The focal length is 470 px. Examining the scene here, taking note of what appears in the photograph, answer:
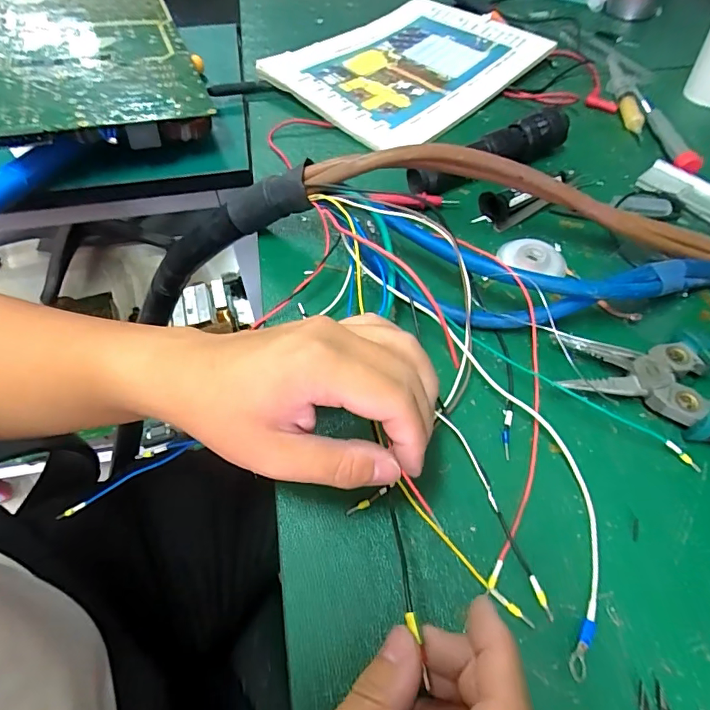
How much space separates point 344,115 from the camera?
1.588 feet

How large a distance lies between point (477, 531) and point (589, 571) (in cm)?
5.9

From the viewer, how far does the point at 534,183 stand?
33.9 centimetres

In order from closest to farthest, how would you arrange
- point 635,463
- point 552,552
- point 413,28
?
point 552,552, point 635,463, point 413,28

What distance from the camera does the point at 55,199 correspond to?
0.443 meters

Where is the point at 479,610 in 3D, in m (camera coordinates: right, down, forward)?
(0.048, 0.099, 0.181)

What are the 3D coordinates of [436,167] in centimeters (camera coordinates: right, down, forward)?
(5.9, -13.7, 34.0)

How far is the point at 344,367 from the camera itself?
203mm

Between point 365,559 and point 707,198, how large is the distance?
0.425 m

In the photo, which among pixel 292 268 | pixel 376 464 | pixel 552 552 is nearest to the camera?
pixel 376 464

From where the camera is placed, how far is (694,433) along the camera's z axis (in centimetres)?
27.8

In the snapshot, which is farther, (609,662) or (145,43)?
(145,43)

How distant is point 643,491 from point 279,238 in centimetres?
31.5

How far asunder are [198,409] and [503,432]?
182 mm

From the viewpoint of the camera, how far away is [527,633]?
0.230 m

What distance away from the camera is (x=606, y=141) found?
481 mm

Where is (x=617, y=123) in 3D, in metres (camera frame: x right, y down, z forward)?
(0.279, -0.246, 0.496)

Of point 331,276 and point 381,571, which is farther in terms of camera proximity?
point 331,276

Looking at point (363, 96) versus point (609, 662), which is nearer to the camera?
point (609, 662)

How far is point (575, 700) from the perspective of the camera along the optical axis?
214 millimetres

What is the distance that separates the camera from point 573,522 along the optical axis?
259mm

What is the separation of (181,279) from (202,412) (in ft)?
0.899

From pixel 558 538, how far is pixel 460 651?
0.312 feet
